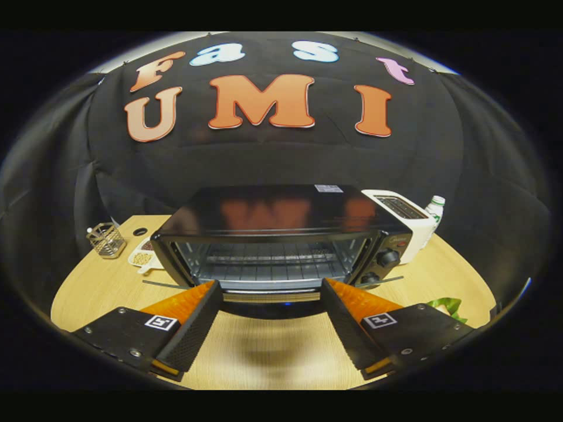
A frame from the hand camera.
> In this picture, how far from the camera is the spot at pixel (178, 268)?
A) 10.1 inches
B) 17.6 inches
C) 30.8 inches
A)
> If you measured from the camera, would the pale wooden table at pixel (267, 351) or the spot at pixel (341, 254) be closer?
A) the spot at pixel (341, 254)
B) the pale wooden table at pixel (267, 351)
B)
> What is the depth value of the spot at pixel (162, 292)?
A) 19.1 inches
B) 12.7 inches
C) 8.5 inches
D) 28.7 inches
B)
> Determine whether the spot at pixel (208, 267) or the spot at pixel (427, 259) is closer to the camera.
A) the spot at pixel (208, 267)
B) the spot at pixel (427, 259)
A)
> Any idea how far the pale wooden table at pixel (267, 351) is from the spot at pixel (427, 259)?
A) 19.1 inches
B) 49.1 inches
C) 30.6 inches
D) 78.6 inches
A)
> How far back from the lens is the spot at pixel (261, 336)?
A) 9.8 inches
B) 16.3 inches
A)
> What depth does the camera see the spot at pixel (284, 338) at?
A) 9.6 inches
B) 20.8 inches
A)
